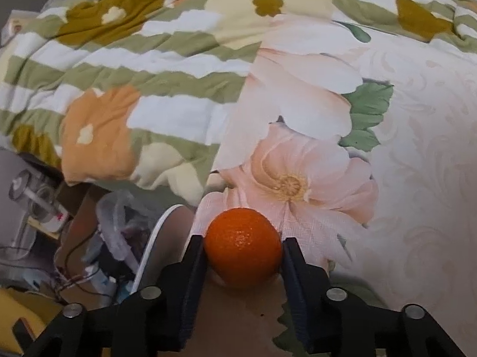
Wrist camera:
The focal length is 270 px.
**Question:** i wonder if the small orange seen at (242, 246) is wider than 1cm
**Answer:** yes

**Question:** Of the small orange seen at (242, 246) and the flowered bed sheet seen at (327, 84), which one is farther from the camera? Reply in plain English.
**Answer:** Ranking the flowered bed sheet and the small orange seen at (242, 246) by depth, the farther comes out as the flowered bed sheet.

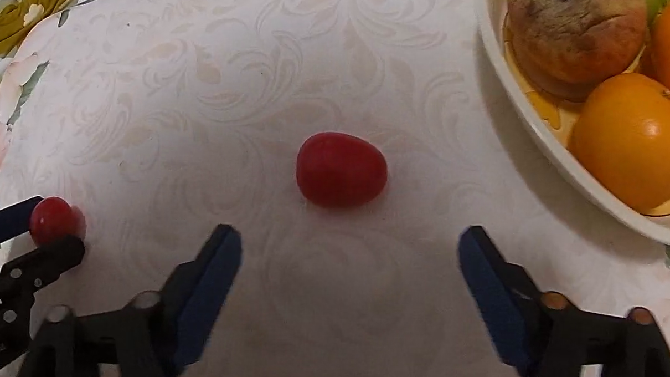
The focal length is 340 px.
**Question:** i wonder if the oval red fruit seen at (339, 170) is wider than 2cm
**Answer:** yes

